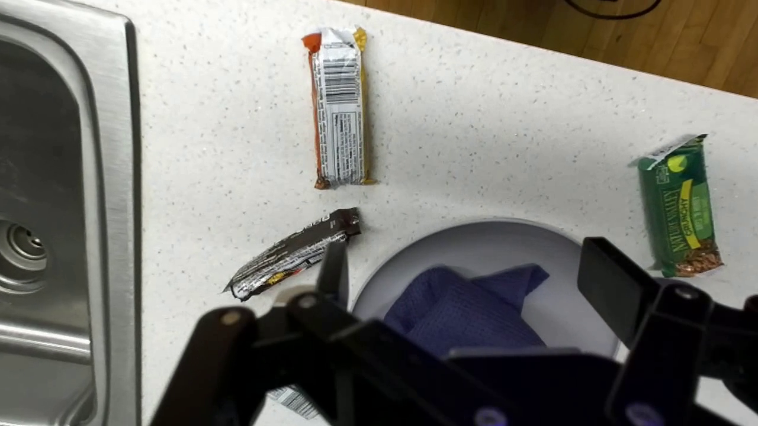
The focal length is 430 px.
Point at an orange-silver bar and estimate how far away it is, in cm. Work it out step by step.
Location: (341, 113)
Opposite edges: (333, 28), (346, 184)
Span in the image = sqrt((346 - 333)**2 + (184 - 28)**2) = 157 px
Real span ~ 11.6 cm
Depth = focal length * real span / span in the image = 430 * 11.6 / 157 = 31.8 cm
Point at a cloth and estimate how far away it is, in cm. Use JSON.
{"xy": [455, 314], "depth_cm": 35.4}
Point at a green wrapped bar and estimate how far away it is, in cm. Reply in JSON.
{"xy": [678, 207], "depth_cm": 35.6}
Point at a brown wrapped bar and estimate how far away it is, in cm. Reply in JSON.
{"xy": [289, 254], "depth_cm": 36.7}
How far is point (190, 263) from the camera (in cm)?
39.8
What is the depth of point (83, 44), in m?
0.323
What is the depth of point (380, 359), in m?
0.084
